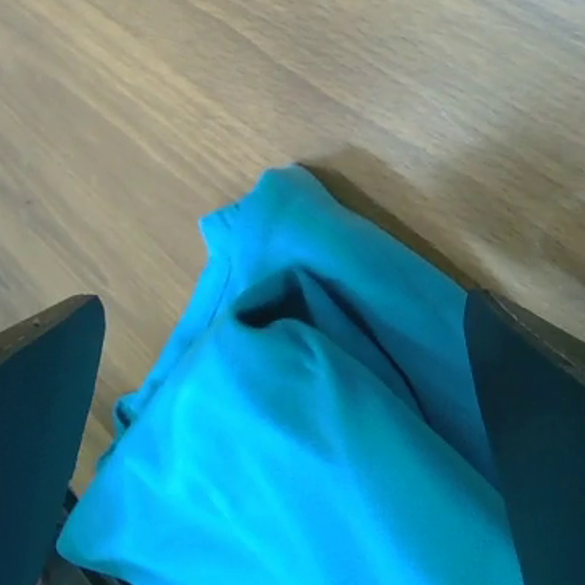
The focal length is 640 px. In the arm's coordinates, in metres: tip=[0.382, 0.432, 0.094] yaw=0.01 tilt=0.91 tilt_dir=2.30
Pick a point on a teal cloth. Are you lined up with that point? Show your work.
Teal cloth: at (298, 455)
Spot straight below the gripper: (383, 261)
Offset right in the image ~ -0.005 m
Offset up in the image ~ -0.048 m
Image right, in the arm's axes = (cos(yaw), sin(yaw)) = (cos(0.01), sin(0.01)) = (1.000, 0.010)
Image up, in the arm's axes = (-sin(yaw), cos(yaw)) = (-0.010, 1.000)
Move = offset right * image right + offset up * image up = -0.005 * (1.000, 0.010) + (-0.048) * (-0.010, 1.000) = (-0.005, -0.048) m
Goal = tip + move = (0.382, 0.432) + (-0.005, -0.048) = (0.377, 0.384) m
Length of the move = sqrt((-0.005)**2 + (-0.048)**2) = 0.048 m
Lined up (within 0.02 m)? 0.048 >= 0.02, so no
